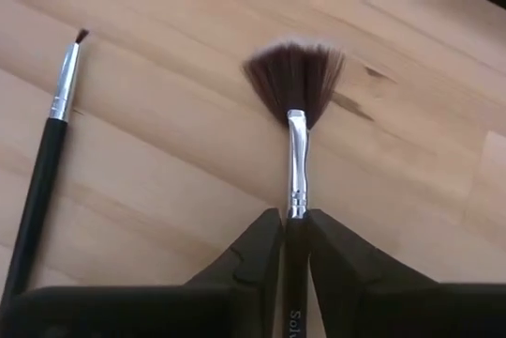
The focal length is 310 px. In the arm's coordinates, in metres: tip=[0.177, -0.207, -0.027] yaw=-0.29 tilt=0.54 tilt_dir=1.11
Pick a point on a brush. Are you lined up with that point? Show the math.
Brush: pixel (55, 127)
Spot straight below the gripper: (294, 222)
Offset right in the picture: about -0.075 m
Offset up in the picture: about 0.028 m
Picture right, in the arm's axes = (cos(yaw), sin(yaw)) = (cos(-0.29), sin(-0.29)) = (0.958, -0.286)
Picture up, in the arm's axes = (-sin(yaw), cos(yaw)) = (0.286, 0.958)
Move = offset right * picture right + offset up * picture up = -0.075 * (0.958, -0.286) + 0.028 * (0.286, 0.958) = (-0.064, 0.048) m
Target = tip + move = (0.177, -0.207) + (-0.064, 0.048) = (0.113, -0.159) m
Length of the move = sqrt((-0.064)^2 + 0.048^2) = 0.080 m
Lined up (within 0.02 m)? 0.080 >= 0.02, so no
